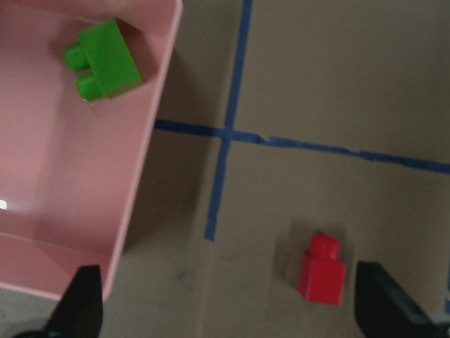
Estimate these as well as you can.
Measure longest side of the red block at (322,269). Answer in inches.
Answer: 2.3 in.
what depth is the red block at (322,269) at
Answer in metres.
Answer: 0.376 m.
